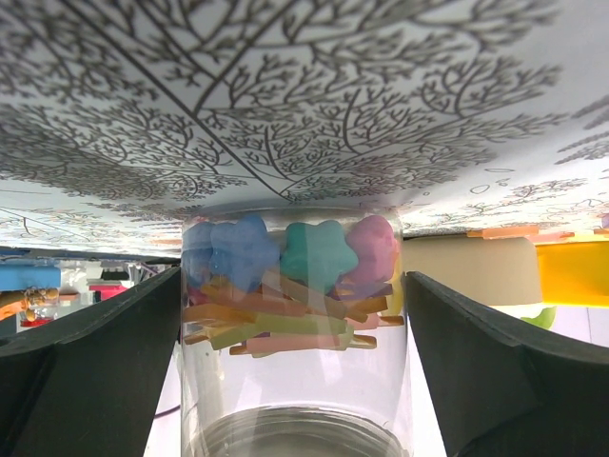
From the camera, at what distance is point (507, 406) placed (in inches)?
3.00

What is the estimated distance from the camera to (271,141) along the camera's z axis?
2.38 inches

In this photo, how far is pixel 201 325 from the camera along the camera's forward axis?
122 mm

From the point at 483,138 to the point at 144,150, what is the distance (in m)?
0.057

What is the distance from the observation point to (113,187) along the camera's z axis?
0.288ft

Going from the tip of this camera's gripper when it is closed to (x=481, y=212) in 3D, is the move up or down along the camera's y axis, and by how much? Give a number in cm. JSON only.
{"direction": "up", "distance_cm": 2.5}

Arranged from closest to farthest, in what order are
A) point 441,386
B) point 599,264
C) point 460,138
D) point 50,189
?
point 460,138, point 50,189, point 441,386, point 599,264

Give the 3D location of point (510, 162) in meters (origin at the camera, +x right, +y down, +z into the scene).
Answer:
(0.044, -0.014, 0.076)

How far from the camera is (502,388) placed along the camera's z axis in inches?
3.08

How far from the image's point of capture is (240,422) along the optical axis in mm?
116

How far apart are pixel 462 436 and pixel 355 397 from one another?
0.103 ft

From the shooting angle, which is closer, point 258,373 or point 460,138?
point 460,138

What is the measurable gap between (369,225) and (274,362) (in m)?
0.052

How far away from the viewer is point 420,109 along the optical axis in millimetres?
50

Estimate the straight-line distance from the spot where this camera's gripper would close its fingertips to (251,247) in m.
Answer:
0.041

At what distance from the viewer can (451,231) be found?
0.218 m

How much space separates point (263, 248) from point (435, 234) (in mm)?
158

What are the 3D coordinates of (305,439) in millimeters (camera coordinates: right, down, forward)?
(3, 63, 112)

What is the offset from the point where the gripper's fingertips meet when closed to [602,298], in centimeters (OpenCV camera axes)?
(29.1, 4.5, 20.0)

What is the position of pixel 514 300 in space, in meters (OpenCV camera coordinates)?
(0.129, 0.040, 0.219)

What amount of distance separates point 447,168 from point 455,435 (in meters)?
0.074

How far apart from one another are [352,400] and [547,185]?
0.274ft

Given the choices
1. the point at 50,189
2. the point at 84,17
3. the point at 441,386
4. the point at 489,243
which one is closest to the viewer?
the point at 84,17

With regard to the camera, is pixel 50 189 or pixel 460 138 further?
pixel 50 189

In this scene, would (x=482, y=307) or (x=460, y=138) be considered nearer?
(x=460, y=138)

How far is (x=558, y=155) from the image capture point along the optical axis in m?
0.072

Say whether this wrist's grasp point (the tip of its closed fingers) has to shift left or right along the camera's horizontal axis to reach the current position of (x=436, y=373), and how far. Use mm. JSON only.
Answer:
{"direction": "right", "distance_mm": 45}
